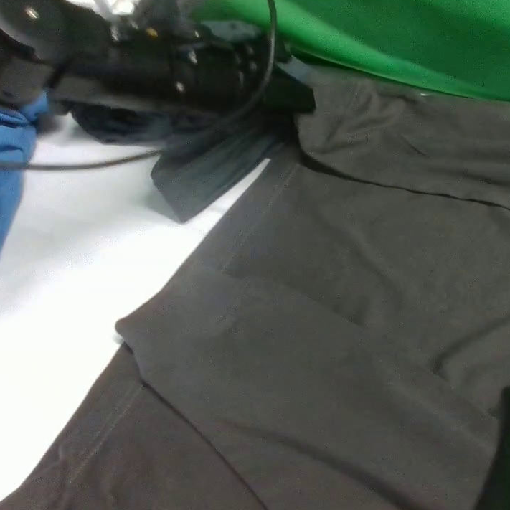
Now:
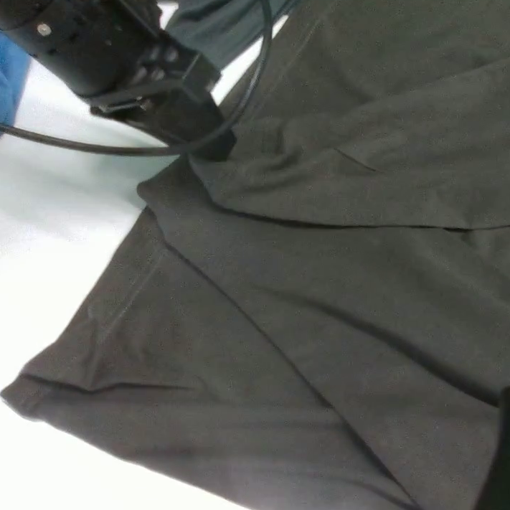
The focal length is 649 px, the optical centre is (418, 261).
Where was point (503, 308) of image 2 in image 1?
[475, 443]
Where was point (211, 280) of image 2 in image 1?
[184, 417]
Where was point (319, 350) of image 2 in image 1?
[291, 489]
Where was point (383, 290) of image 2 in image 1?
[356, 425]
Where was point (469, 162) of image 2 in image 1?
[440, 296]
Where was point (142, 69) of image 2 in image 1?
moved
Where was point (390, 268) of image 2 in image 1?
[363, 402]
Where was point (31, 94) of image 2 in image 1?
[19, 232]
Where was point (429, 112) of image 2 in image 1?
[401, 248]
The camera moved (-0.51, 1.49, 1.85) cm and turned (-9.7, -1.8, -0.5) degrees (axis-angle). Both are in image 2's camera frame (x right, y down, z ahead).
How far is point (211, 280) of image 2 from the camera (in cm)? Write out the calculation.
Match in image 1: (184, 417)
Lens distortion: small
Without the rotation = (184, 417) rotated by (9.7, 1.8, 0.5) degrees = (212, 301)
Parallax in y = 301 - 280 = 21 px
Pixels from centre = 301 - 261 = 40 px
Depth = (focal length · move down - pixels from centre · move ahead) / parallax = (649 · 1.49 - 40 · 1.85) / 21 = (967.01 - 74) / 21 = 893.01 / 21 = 42.5 cm
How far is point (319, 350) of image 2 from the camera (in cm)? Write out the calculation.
Match in image 1: (291, 489)
Lens distortion: small
Without the rotation = (291, 489) rotated by (9.7, 1.8, 0.5) degrees = (316, 370)
Parallax in y = 370 - 350 = 20 px
Pixels from centre = 370 - 261 = 109 px
Depth = (focal length · move down - pixels from centre · move ahead) / parallax = (649 · 1.49 - 109 · 1.85) / 20 = (967.01 - 201.65) / 20 = 765.36 / 20 = 38.3 cm
